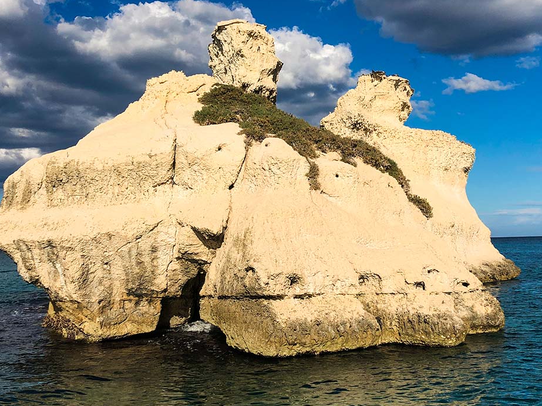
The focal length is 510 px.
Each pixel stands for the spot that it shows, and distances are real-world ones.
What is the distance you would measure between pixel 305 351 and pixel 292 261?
9.43 ft

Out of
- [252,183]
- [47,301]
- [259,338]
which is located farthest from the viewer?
[47,301]

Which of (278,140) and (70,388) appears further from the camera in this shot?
(278,140)

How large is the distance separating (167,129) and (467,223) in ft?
82.9

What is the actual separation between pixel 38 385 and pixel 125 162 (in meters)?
9.27

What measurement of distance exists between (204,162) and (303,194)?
4301mm

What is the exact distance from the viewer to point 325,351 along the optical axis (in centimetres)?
1653

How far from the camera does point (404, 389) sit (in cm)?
1333

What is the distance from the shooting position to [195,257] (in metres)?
20.5

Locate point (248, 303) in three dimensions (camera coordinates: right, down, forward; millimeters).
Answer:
(-749, 3305, 16892)

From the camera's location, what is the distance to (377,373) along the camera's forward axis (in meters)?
14.7

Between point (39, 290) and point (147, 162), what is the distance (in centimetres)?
2869

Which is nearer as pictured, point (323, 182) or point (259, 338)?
point (259, 338)

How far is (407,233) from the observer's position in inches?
805

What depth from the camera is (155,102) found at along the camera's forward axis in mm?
25619

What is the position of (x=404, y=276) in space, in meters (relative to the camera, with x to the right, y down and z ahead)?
(4.72, 2.58, 18.38)

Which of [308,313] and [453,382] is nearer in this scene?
[453,382]

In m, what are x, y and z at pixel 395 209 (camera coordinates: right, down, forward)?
(5.09, 0.24, 21.29)

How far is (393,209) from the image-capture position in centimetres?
2120

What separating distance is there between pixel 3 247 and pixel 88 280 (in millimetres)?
3884

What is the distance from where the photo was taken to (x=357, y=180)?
2067 cm

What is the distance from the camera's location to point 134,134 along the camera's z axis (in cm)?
2219

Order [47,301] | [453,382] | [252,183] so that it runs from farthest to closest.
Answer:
[47,301]
[252,183]
[453,382]
